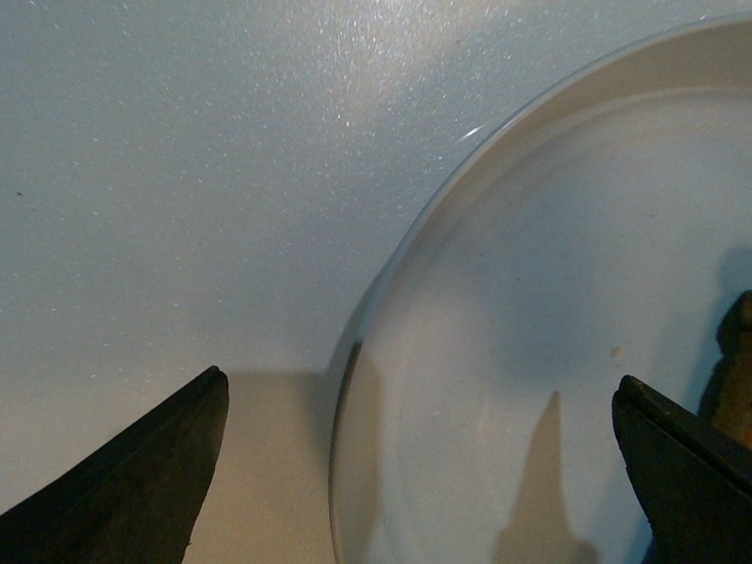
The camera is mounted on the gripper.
Prompt: For a straight-on approach to the plate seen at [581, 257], what lateral and vertical repositioning does the gripper need first?
1) left by 4 cm, up by 2 cm
2) right by 4 cm, up by 2 cm
Response: 2)

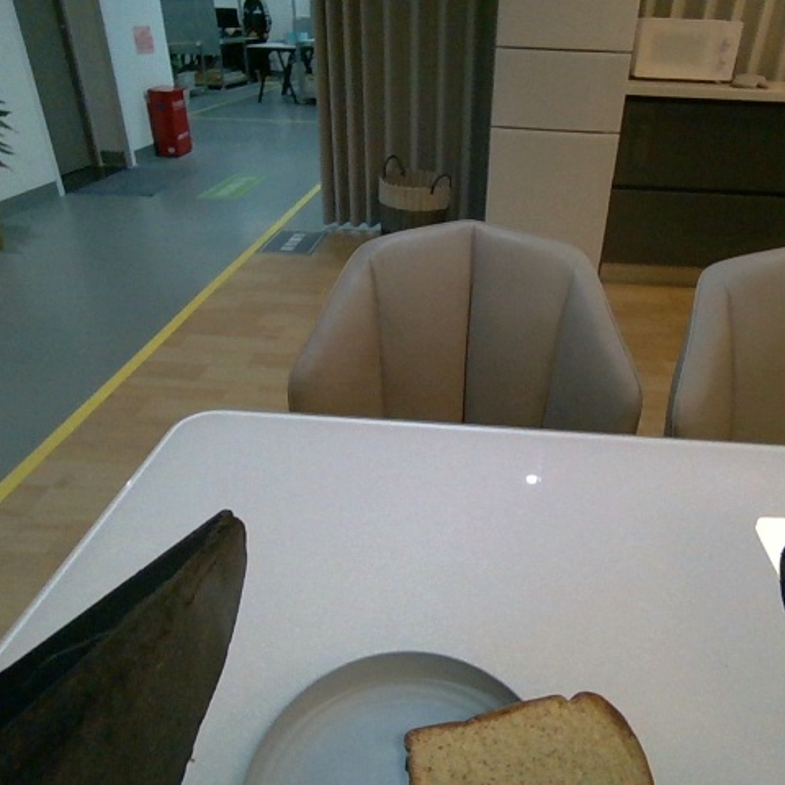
Prompt: For a straight-on approach to the plate seen at [340, 731], what lateral and vertical repositioning does the gripper need first?
1) left by 8 cm, down by 34 cm
2) right by 8 cm, down by 34 cm
3) left by 8 cm, up by 34 cm
4) right by 8 cm, up by 34 cm
Response: 1)

